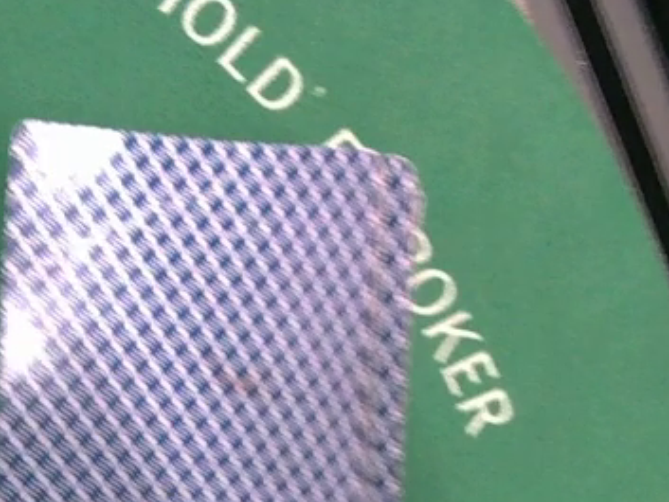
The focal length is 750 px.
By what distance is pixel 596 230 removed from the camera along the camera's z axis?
0.517 ft

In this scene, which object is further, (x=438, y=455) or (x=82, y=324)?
(x=438, y=455)

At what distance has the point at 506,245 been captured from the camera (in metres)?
0.157

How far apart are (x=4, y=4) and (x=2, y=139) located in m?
0.026

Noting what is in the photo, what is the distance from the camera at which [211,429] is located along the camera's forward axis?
0.406 ft

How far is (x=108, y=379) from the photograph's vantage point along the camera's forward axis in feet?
0.402

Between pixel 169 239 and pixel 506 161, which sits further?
pixel 506 161

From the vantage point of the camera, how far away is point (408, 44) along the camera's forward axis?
0.152 metres

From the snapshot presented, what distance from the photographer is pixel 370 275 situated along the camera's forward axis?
0.121m

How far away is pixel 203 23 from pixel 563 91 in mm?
75

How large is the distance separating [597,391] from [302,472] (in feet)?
0.241

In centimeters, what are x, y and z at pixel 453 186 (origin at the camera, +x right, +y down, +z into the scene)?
(2.5, -1.3, 15.5)

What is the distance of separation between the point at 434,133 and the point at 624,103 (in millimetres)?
45

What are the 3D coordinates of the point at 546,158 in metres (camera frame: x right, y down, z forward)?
(0.045, -0.019, 0.156)

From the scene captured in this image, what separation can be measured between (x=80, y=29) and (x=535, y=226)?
10.0 centimetres

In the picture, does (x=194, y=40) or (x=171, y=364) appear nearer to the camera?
(x=171, y=364)

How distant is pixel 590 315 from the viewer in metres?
0.159

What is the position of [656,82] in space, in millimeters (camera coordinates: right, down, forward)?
(71, -37, 164)

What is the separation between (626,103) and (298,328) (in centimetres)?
9.3

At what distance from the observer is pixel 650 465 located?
0.162 meters

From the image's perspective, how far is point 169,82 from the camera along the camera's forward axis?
0.490ft
